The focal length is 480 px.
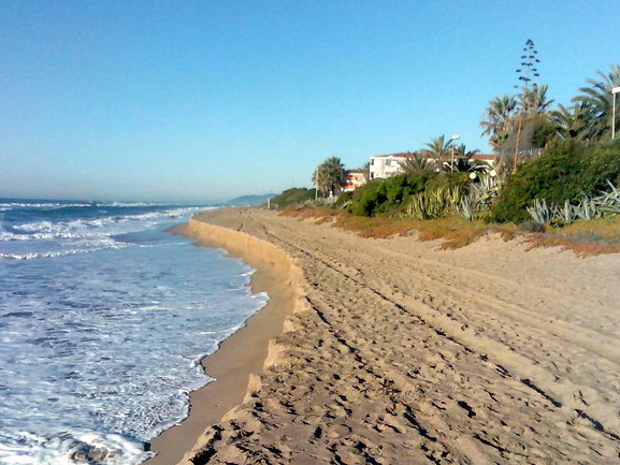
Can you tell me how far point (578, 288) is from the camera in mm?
9133

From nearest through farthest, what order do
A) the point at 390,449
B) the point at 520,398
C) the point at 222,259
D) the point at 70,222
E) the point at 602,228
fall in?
the point at 390,449 → the point at 520,398 → the point at 602,228 → the point at 222,259 → the point at 70,222

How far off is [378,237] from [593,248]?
34.4 feet

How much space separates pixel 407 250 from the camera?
16.8 meters

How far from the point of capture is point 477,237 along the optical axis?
619 inches

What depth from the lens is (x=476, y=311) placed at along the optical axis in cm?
787

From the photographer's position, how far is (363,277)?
11679mm

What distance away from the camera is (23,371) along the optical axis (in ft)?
20.6

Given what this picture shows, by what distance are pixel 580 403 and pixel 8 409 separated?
5.74m

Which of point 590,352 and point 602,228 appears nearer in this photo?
point 590,352

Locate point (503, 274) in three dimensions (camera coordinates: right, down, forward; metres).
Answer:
(4.55, 0.99, 11.23)

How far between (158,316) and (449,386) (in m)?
6.32

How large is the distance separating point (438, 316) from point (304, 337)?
7.53 feet

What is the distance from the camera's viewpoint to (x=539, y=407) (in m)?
4.31

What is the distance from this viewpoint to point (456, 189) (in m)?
22.1

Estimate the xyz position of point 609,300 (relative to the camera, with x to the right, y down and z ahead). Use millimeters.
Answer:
(5114, 1156, 8133)

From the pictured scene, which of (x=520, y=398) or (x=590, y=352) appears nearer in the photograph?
(x=520, y=398)

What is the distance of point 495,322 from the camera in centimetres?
721

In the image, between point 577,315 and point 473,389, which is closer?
point 473,389

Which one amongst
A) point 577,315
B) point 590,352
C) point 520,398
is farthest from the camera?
point 577,315

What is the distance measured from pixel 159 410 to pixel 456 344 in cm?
372

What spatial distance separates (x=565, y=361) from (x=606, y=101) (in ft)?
87.9

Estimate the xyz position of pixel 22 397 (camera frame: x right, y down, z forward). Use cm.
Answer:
(-323, 186, 540)
